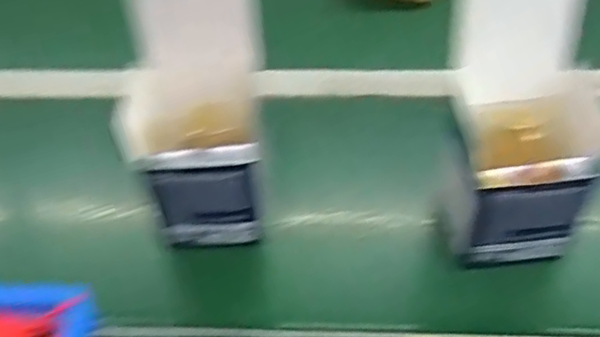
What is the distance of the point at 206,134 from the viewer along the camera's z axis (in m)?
0.467

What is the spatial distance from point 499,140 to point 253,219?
0.187 m

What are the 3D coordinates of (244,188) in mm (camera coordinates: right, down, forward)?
(-40, 15, 452)

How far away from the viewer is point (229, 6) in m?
0.432

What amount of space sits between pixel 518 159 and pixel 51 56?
668 millimetres

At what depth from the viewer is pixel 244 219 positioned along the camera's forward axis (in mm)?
473

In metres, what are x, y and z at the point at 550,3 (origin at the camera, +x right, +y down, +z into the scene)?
(0.167, -0.109, 0.428)

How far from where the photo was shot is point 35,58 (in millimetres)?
871

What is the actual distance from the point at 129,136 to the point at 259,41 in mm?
115

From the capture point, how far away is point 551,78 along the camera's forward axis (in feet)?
1.504

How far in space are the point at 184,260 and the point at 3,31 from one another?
53.1 cm

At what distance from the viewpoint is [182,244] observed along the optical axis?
0.493m

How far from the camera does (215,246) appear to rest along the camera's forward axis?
0.491 meters

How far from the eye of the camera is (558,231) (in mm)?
446

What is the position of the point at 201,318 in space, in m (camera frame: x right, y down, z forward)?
(-0.079, 0.121, 0.503)

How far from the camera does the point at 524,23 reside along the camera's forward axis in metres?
0.438
